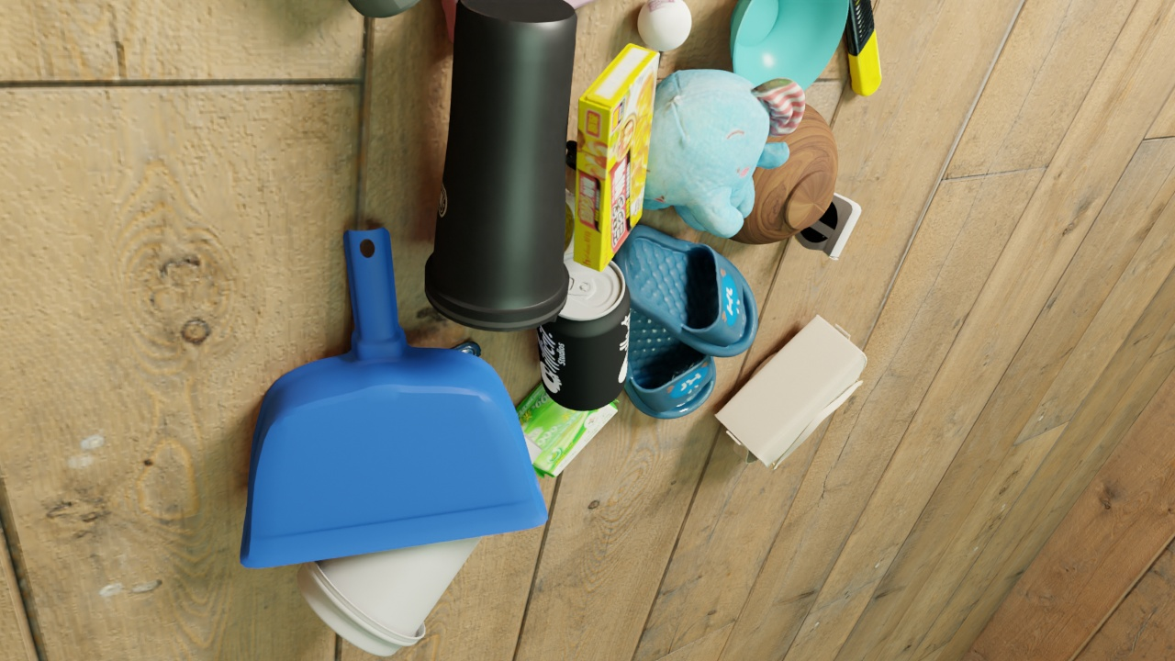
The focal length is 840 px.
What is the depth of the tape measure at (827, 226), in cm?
87.9
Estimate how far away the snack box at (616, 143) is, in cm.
60.5
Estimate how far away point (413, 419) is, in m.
0.616
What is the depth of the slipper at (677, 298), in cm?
79.9
